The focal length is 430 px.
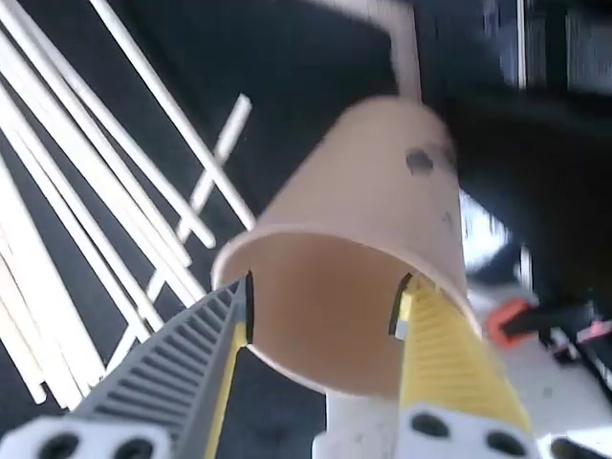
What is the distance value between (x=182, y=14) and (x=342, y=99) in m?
0.077

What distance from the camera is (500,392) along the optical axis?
0.278ft

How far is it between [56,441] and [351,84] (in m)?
0.162

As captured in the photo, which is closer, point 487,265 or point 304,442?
point 487,265

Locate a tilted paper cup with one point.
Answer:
(373, 201)

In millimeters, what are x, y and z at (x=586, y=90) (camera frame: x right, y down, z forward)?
(117, -53, 174)

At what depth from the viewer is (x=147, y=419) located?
0.079 m

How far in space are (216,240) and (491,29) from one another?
0.491ft

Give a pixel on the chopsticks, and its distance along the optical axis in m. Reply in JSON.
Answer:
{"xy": [36, 245], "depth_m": 0.223}

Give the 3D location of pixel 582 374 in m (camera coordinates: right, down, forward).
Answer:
(0.120, 0.063, 0.181)

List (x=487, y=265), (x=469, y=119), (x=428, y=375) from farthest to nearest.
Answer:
(x=487, y=265) > (x=469, y=119) > (x=428, y=375)

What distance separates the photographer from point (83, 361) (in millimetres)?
243

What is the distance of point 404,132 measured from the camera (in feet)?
0.516

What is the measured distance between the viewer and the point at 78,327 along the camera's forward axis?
23.5cm

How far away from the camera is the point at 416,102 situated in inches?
7.21

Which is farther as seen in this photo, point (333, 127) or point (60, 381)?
point (60, 381)

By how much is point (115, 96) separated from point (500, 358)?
209mm

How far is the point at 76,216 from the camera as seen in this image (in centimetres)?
21.6

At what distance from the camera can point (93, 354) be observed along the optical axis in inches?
9.46
